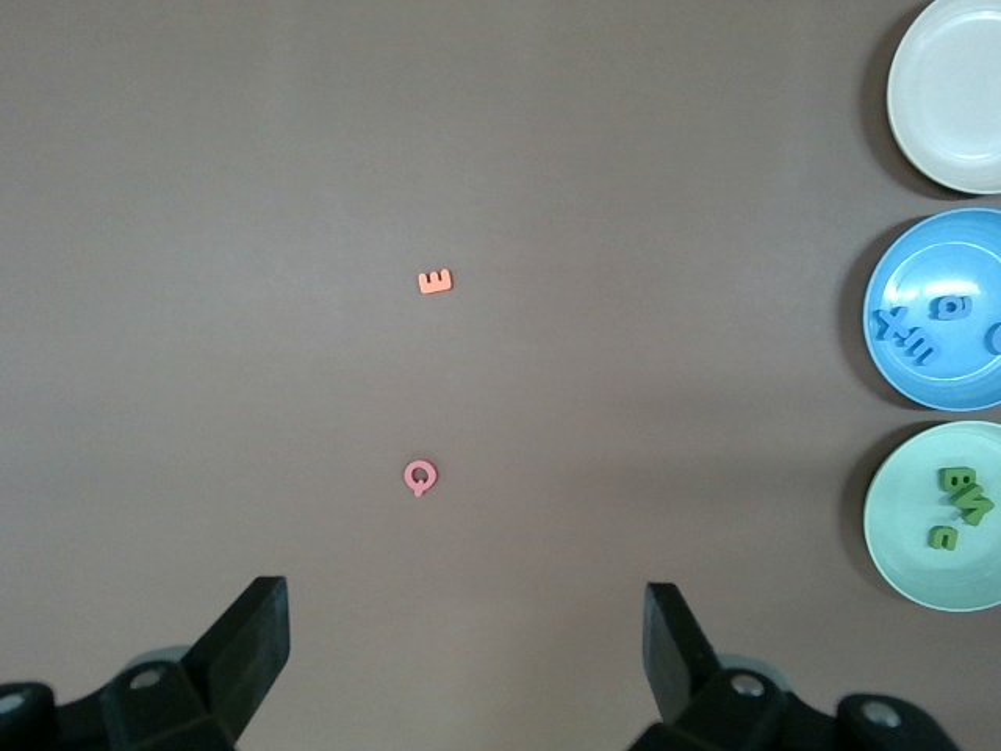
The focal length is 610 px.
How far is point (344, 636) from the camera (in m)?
0.666
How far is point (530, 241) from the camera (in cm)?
61.8
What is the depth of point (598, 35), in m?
0.596
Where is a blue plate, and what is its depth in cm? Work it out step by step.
Position in the image: (932, 296)
Edge pixels: (932, 218), (932, 407)
Size in the image = 407 − 218 = 189 px
Physical size ≈ 18.6 cm
Distance = focal length × physical size / size in the image = 610 × 18.6 / 189 = 60.0 cm
